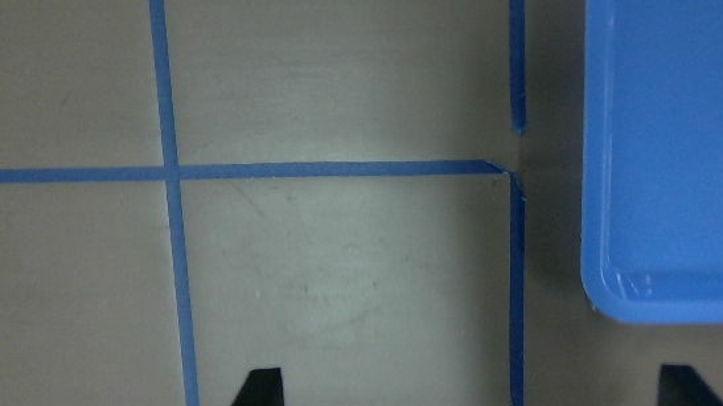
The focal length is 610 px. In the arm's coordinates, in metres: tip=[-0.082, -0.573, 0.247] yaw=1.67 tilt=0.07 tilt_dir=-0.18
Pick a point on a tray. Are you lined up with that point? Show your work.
Tray: pixel (715, 203)
Spot straight below the gripper: (452, 173)
Error right in the image ≈ 0.176 m
Error up in the image ≈ -0.022 m
Image right, in the arm's axes = (cos(yaw), sin(yaw)) = (cos(1.67), sin(1.67)) = (-0.099, 0.995)
Image up, in the arm's axes = (-sin(yaw), cos(yaw)) = (-0.995, -0.099)
Move = error right · image right + error up · image up = 0.176 · (-0.099, 0.995) + (-0.022) · (-0.995, -0.099) = (0.004, 0.177) m
Goal = tip + move = (-0.082, -0.573) + (0.004, 0.177) = (-0.078, -0.396) m
Length of the move = √(0.004² + 0.177²) = 0.177 m
Lined up (within 0.02 m)? 0.177 ≥ 0.02, so no
